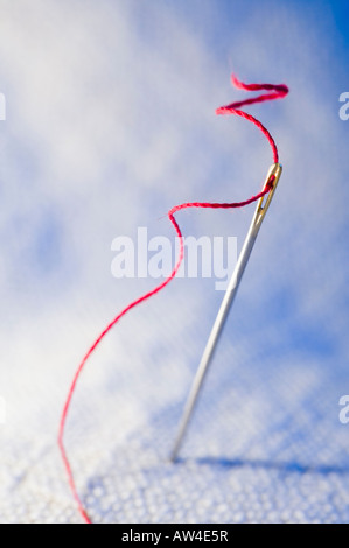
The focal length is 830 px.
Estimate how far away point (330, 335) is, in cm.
16.1
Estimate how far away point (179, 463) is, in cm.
12.8
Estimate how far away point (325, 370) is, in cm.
15.4
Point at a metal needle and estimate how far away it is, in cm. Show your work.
Location: (227, 306)
Edges: (170, 457), (278, 163)
Size in the image = √((278 − 170)² + (457 − 163)²) = 313 px
Actual size ≈ 4.0 cm
Distance from the camera = focal length × actual size ÷ size in the image = 830 × 4.0 ÷ 313 = 10.6 cm
